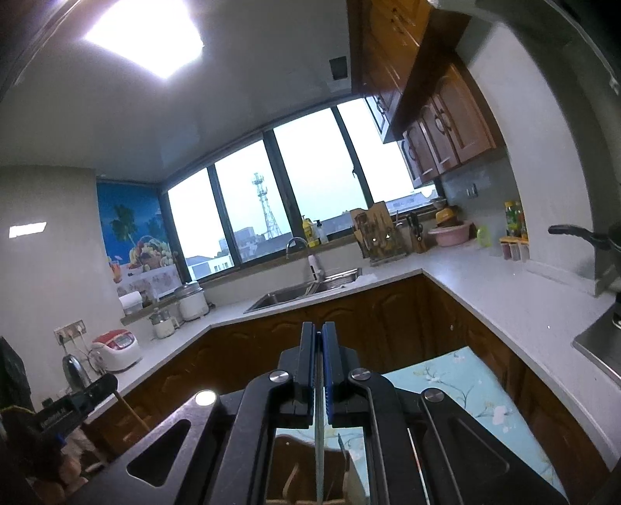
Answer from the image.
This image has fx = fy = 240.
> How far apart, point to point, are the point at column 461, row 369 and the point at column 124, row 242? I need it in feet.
Roughly 7.7 feet.
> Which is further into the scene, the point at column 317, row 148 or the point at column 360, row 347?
The point at column 317, row 148.
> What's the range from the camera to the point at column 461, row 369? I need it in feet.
Roughly 1.5 feet.
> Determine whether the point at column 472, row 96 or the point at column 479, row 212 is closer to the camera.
The point at column 472, row 96.
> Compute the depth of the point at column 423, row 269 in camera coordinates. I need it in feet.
Roughly 3.9 feet.
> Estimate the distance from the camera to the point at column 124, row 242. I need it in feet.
Roughly 5.2 feet.
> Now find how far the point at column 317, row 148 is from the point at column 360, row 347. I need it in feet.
Roughly 5.4 feet.
